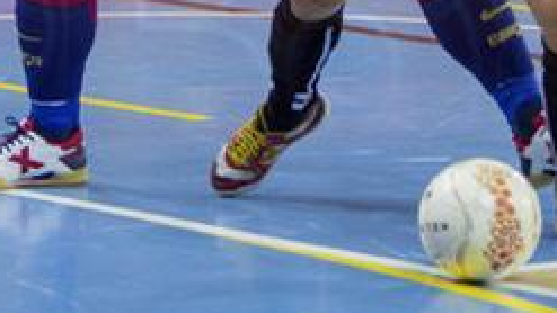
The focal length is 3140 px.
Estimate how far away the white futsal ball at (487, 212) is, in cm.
710.5
